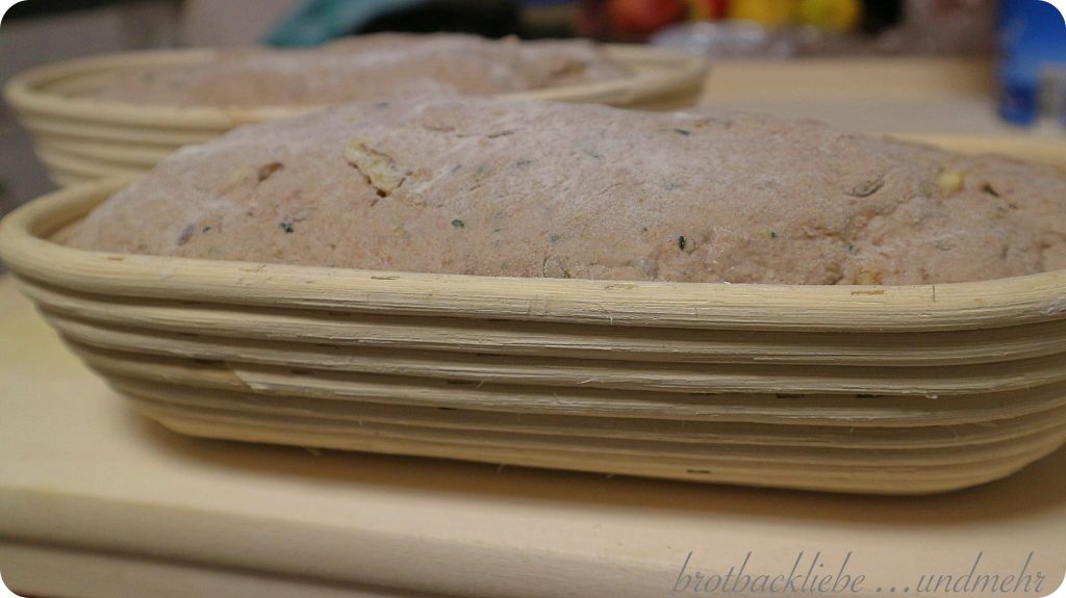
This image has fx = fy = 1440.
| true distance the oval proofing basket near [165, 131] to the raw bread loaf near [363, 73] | 8.6 cm |
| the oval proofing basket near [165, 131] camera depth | 55.7 cm |
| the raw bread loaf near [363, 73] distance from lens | 59.2 cm |
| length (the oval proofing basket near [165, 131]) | 27.8 cm |
